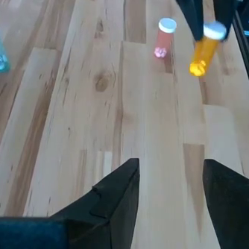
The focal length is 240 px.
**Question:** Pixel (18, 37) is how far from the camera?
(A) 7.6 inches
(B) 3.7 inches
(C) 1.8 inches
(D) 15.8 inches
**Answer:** (D)

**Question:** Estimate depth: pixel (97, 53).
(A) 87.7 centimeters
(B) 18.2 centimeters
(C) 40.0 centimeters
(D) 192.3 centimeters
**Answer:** (C)

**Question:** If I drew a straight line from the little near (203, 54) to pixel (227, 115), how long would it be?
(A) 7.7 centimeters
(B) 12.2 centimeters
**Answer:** (B)

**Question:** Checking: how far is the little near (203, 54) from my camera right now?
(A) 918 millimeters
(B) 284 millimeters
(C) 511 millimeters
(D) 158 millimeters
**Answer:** (B)

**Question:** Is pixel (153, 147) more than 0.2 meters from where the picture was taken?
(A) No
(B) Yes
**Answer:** (B)

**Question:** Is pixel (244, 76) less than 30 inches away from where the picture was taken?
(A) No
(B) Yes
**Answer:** (B)

